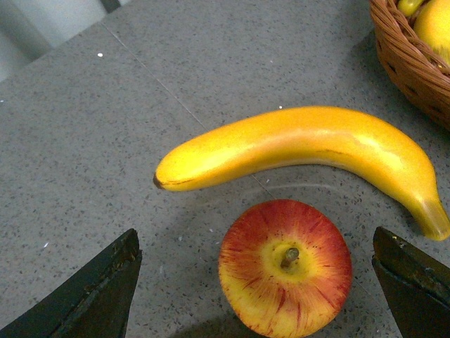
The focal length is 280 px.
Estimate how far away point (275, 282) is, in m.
0.13
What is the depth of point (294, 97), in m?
0.24
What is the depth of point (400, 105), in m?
0.23
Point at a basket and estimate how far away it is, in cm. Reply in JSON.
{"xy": [416, 70], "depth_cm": 16.6}
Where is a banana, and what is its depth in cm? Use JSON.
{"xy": [350, 140], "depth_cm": 18.0}
